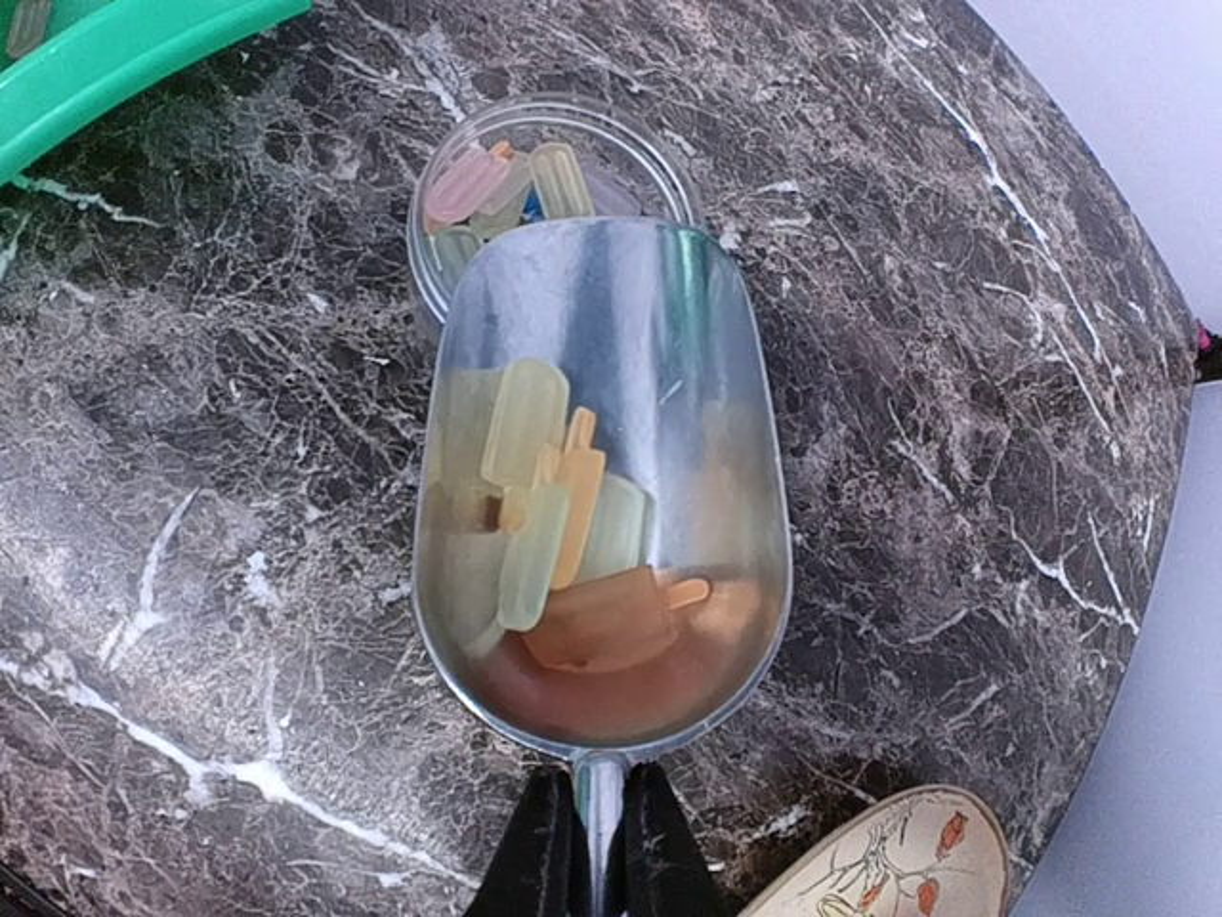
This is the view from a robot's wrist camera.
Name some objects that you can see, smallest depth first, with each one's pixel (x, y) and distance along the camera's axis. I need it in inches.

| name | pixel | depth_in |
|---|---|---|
| popsicle-shaped plastic piece | [470, 587] | 4.0 |
| popsicle-shaped plastic piece | [625, 619] | 4.0 |
| popsicle-shaped plastic piece | [531, 553] | 4.1 |
| popsicle-shaped plastic piece | [615, 543] | 4.2 |
| popsicle-shaped plastic piece | [581, 469] | 4.4 |
| popsicle-shaped plastic piece | [531, 405] | 4.5 |

